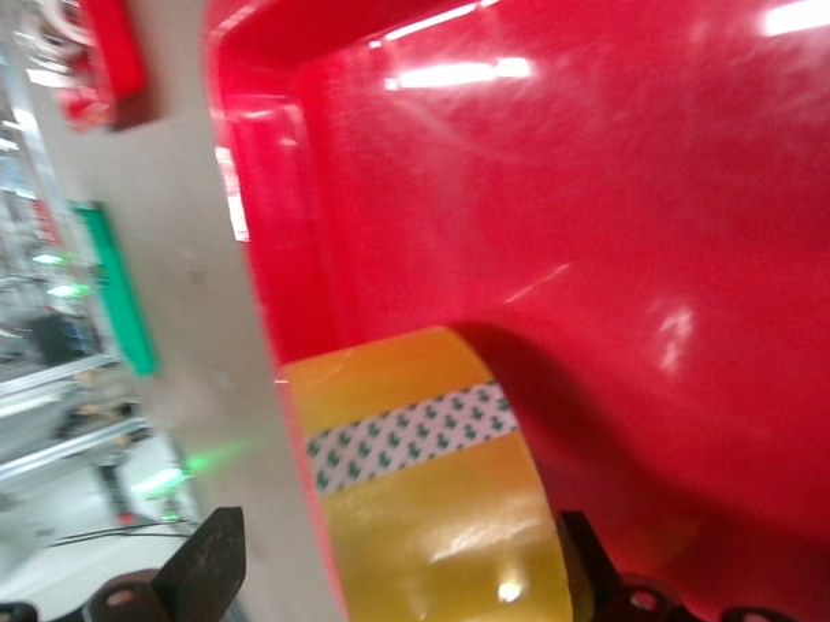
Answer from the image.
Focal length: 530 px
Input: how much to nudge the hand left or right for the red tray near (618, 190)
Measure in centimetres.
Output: right: 5.0 centimetres
